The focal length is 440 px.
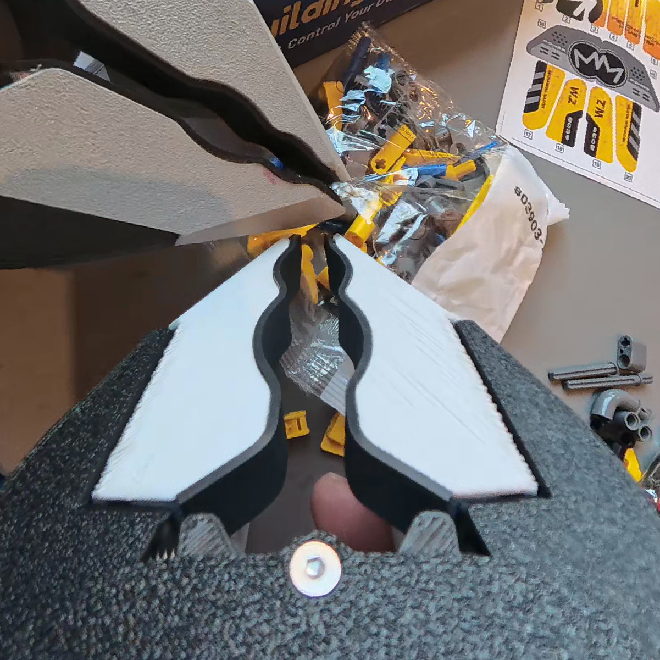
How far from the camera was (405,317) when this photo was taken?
99 millimetres

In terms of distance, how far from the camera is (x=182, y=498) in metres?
0.07

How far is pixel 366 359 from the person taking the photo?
9.1cm

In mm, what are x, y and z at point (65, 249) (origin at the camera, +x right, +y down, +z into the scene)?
(-51, -16, 83)

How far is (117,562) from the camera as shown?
0.06 meters

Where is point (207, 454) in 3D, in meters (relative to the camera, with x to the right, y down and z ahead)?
(-0.019, 0.019, 0.071)

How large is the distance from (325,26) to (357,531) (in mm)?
190

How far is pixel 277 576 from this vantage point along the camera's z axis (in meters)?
0.05

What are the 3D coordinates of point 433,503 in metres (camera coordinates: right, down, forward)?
(0.015, 0.025, 0.068)

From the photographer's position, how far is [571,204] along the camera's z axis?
0.21 metres

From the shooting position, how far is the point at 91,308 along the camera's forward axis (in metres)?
0.15

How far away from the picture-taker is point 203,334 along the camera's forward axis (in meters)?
0.09

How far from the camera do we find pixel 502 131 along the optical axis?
20.2 centimetres
